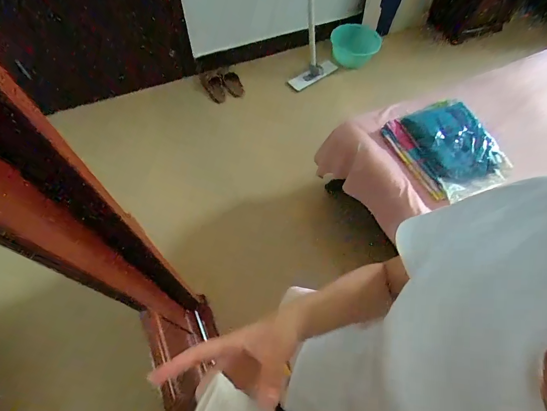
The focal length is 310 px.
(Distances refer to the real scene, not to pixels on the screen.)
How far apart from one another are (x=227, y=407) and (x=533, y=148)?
134.6 cm

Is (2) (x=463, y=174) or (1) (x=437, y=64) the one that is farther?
(1) (x=437, y=64)

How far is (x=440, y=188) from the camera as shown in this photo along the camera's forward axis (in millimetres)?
1003

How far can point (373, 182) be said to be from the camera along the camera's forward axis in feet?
3.32

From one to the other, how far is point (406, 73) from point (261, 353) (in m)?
1.10

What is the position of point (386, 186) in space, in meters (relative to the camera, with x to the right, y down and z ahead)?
(0.367, -0.061, 1.011)

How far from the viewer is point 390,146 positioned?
1.08 m

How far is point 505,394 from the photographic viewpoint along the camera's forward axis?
0.53m

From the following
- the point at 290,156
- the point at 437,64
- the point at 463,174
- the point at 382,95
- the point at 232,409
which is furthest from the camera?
the point at 290,156

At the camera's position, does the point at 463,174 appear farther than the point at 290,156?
No

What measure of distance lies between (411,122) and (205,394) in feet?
3.58

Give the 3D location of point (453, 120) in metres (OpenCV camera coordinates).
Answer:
(0.615, -0.291, 1.066)

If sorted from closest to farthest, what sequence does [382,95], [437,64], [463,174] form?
1. [463,174]
2. [437,64]
3. [382,95]

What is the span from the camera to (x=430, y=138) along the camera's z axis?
3.446 ft

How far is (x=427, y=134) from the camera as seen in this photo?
3.460 feet

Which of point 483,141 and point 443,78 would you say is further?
point 443,78

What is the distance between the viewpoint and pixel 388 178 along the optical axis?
1.02 m

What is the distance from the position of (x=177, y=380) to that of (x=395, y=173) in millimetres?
931

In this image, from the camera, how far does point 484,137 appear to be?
104.9cm

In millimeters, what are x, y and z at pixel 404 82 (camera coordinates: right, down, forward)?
(480, -453, 1147)

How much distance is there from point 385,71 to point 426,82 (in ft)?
0.85

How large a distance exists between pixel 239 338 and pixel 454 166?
98.1 cm

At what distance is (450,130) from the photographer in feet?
3.45
